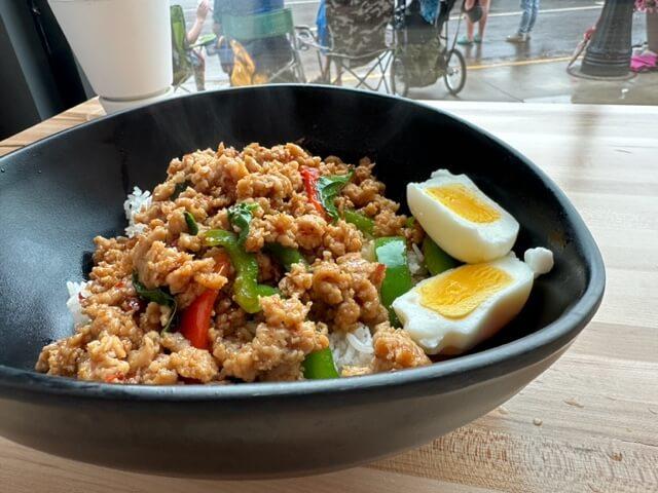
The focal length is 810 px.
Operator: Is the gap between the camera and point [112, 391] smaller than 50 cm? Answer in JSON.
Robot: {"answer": true}
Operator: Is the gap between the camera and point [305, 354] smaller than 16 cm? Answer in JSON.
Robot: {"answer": false}
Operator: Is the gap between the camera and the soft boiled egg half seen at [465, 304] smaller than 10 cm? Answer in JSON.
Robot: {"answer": false}
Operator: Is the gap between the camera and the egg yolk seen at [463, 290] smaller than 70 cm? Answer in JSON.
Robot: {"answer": true}
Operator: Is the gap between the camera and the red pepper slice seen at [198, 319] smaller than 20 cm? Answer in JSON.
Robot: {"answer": false}
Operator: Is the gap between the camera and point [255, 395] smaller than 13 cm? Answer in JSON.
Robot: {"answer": false}
